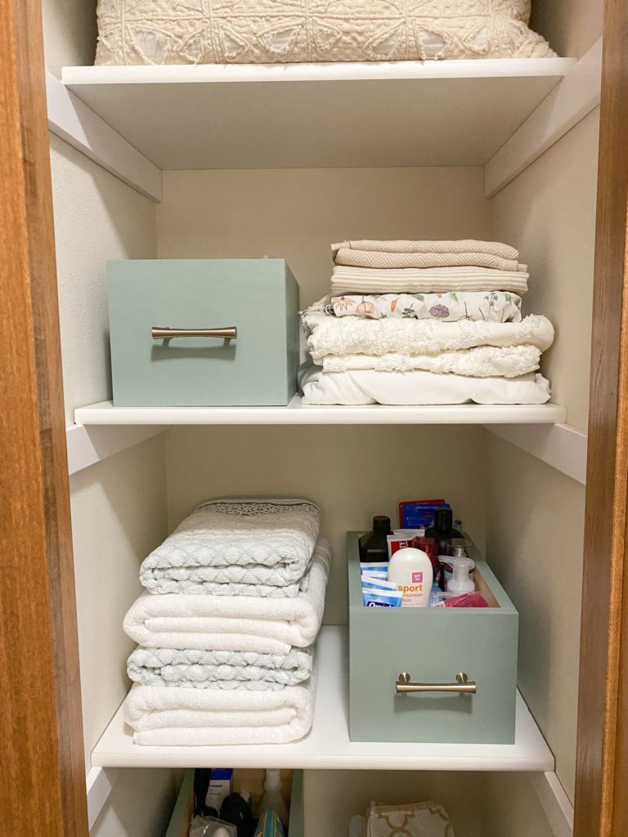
**is the folded beige blanket seen at [426, 279] more distant from the lens than the clear plastic bottle seen at [274, 797]
(Y/N)**
N.

**How distant is the folded beige blanket seen at [426, 279] from the mint green storage box seen at [431, 663]?**
In the real scene, the mint green storage box seen at [431, 663] and the folded beige blanket seen at [426, 279] are separated by 49.6 centimetres, point to point.

**Checking: how far is the mint green storage box seen at [431, 663] from my camera right now?**
The distance between the camera and the mint green storage box seen at [431, 663] comes out to 118.8 centimetres.

